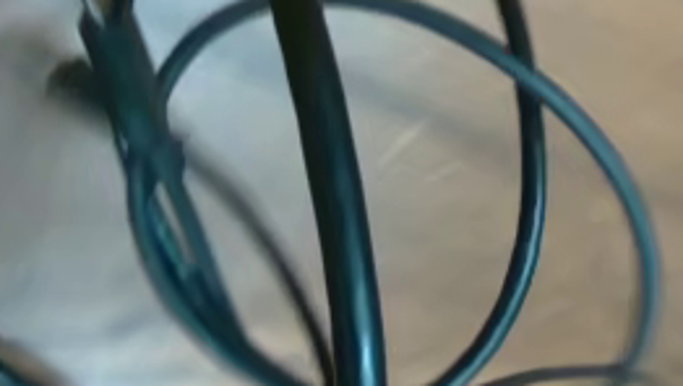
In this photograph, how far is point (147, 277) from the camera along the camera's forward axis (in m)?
0.275

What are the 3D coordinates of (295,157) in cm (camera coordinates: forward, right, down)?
(28.5, -1.5, -1.1)

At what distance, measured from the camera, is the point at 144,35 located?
0.852 feet

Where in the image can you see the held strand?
[324,155]

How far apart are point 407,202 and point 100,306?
110 mm

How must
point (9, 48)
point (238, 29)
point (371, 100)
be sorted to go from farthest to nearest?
point (371, 100)
point (238, 29)
point (9, 48)

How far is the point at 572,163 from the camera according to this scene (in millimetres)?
327

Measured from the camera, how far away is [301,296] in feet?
0.971

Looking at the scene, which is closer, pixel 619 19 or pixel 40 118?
pixel 40 118

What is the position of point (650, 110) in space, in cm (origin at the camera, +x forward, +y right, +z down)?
(33.6, 12.4, -3.3)

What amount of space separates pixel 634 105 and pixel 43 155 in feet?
0.719

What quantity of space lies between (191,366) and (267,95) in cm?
9.4

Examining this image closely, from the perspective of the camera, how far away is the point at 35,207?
259 mm

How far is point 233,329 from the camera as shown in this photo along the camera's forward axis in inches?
11.40

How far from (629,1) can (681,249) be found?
0.110 m

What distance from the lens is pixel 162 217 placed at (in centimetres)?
27.3

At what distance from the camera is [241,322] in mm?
290
